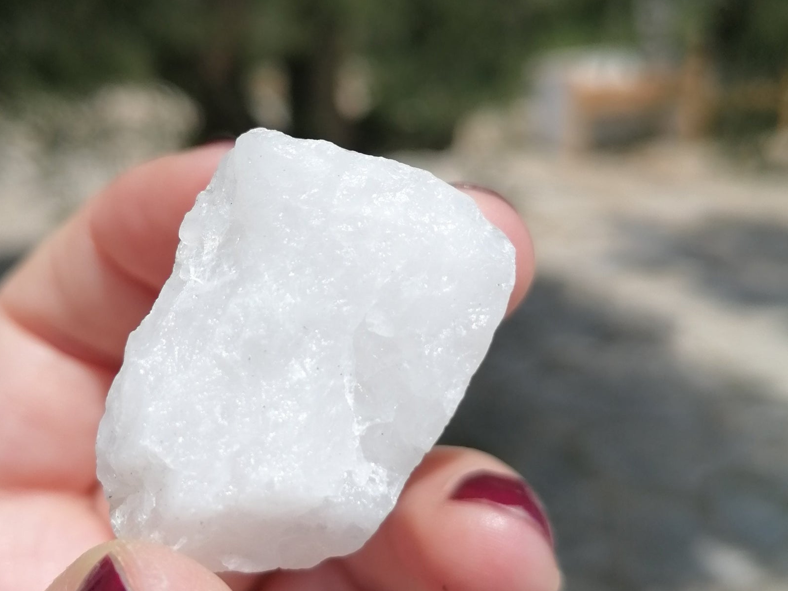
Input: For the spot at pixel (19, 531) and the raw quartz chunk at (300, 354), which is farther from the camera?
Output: The spot at pixel (19, 531).
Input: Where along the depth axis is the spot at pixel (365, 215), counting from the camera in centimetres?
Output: 12.6 cm.
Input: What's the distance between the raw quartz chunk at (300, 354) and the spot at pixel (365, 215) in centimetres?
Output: 1.3 cm.
